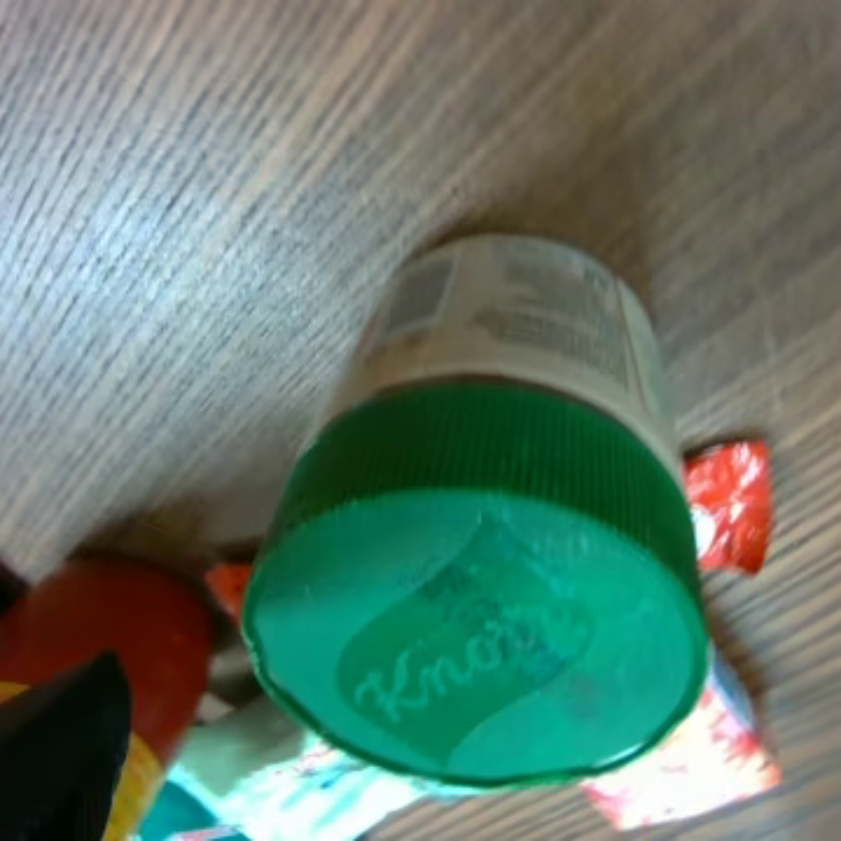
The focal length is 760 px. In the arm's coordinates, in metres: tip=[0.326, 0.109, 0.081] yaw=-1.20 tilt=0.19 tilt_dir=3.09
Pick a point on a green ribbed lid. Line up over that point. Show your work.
Green ribbed lid: pixel (473, 617)
Spot straight below the gripper: (498, 641)
Error right in the image ~ -0.004 m
Error up in the image ~ 0.005 m
Image right, in the arm's axes = (cos(yaw), sin(yaw)) = (cos(-1.20), sin(-1.20)) = (0.362, -0.932)
Image up, in the arm's axes = (-sin(yaw), cos(yaw)) = (0.932, 0.362)
Move = error right * image right + error up * image up = -0.004 * (0.362, -0.932) + 0.005 * (0.932, 0.362) = (0.003, 0.006) m
Goal = tip + move = (0.326, 0.109) + (0.003, 0.006) = (0.329, 0.115) m
Length of the move = sqrt(0.003**2 + 0.006**2) = 0.007 m
Already lined up (within 0.02 m)? 0.007 < 0.02, so yes
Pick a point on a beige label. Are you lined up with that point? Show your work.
Beige label: pixel (505, 307)
Spot straight below the gripper: (498, 641)
Error right in the image ~ -0.003 m
Error up in the image ~ 0.029 m
Image right, in the arm's axes = (cos(yaw), sin(yaw)) = (cos(-1.20), sin(-1.20)) = (0.362, -0.932)
Image up, in the arm's axes = (-sin(yaw), cos(yaw)) = (0.932, 0.362)
Move = error right * image right + error up * image up = -0.003 * (0.362, -0.932) + 0.029 * (0.932, 0.362) = (0.026, 0.013) m
Goal = tip + move = (0.326, 0.109) + (0.026, 0.013) = (0.352, 0.122) m
Length of the move = sqrt(0.026**2 + 0.013**2) = 0.029 m
Lined up (within 0.02 m)? 0.029 >= 0.02, so no
